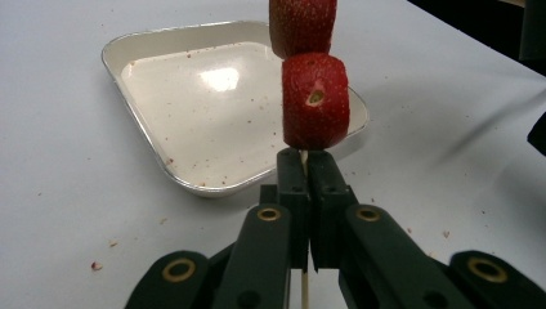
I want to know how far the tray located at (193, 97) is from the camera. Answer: about 19.6 cm
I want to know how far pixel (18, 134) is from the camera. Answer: about 15.3 cm
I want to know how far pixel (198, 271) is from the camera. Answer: about 5.6 cm
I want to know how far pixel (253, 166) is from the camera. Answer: about 16.9 cm
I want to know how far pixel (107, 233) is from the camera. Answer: about 12.9 cm
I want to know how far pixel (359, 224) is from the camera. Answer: about 6.6 cm
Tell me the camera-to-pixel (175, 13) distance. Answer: about 27.3 cm
